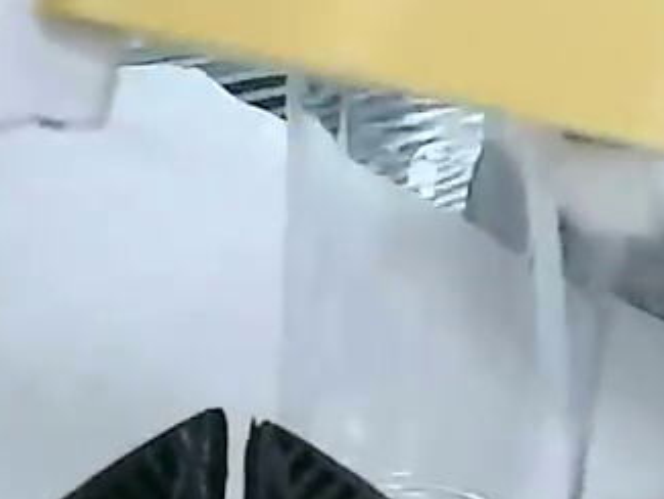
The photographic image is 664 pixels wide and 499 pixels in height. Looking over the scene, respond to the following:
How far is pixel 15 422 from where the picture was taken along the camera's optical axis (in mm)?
392

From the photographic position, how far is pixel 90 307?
480 mm

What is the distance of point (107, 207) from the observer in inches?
22.88

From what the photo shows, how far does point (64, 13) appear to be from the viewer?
0.088m

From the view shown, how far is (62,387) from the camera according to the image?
418 millimetres

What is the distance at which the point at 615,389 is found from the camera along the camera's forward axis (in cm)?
47.9

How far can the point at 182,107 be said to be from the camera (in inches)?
29.71

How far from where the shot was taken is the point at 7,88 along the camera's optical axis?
94mm

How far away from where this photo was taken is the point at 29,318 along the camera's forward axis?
0.464 meters

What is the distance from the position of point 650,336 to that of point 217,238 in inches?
10.24

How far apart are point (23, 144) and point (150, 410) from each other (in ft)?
1.025

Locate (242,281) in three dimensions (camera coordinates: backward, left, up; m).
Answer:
(-0.524, 0.051, -0.018)

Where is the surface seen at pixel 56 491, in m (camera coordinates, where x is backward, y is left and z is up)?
(-0.360, 0.111, -0.097)

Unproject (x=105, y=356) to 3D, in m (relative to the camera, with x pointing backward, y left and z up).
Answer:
(-0.442, 0.111, -0.052)
